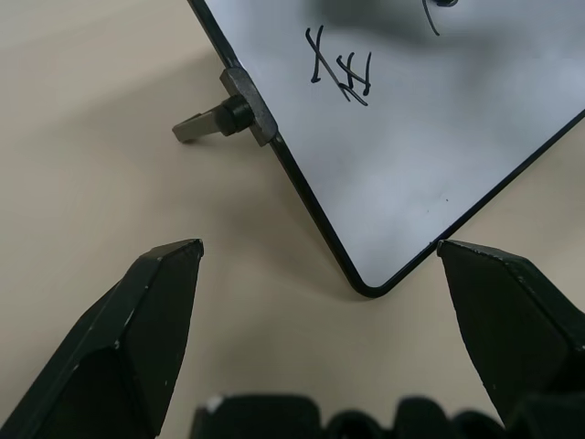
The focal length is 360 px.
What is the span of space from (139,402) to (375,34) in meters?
0.16

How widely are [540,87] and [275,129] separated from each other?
16.6 cm

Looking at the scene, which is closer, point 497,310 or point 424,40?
point 497,310

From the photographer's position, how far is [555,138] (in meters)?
0.21

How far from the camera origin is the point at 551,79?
20.2 centimetres

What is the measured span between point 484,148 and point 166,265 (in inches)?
6.75

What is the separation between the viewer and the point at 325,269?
169mm

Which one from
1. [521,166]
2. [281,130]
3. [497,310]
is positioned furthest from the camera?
[521,166]

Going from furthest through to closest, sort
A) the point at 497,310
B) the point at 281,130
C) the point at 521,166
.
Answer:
the point at 521,166, the point at 281,130, the point at 497,310

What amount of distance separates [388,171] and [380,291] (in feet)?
0.17

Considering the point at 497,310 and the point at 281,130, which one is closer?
the point at 497,310

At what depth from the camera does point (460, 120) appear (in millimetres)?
177

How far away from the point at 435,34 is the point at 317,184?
0.10m

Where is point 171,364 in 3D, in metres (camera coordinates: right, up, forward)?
(-0.026, -0.031, 0.077)

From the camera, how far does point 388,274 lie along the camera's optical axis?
0.529ft

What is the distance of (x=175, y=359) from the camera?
0.08 m

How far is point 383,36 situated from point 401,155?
0.05 m

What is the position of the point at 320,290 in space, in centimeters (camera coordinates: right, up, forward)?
(1.3, -3.2, 16.4)

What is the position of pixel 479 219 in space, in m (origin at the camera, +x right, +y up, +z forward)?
(0.097, 0.001, 0.187)

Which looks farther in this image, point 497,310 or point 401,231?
point 401,231

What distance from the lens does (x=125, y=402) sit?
6.3 cm

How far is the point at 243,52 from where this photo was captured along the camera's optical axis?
134 mm

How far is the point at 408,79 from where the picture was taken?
16.4cm
